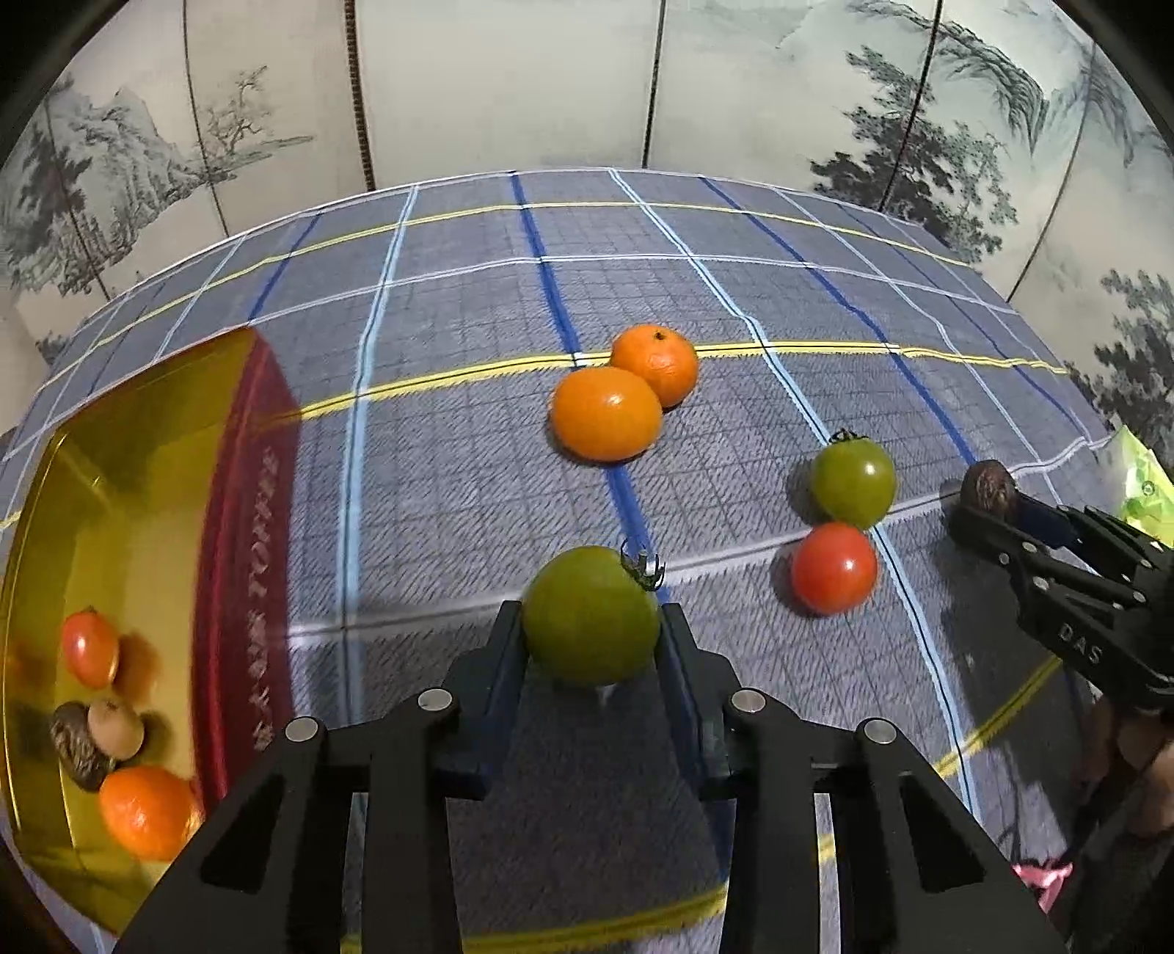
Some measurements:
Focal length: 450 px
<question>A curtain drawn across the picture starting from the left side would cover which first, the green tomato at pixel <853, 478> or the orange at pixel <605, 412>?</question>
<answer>the orange</answer>
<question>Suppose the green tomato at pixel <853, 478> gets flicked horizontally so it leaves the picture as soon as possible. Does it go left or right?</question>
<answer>right</answer>
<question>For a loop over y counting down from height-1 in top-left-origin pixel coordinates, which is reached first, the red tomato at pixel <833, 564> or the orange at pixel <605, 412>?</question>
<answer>the red tomato</answer>
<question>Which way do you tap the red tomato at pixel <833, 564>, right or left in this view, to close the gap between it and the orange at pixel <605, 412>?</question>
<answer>left</answer>
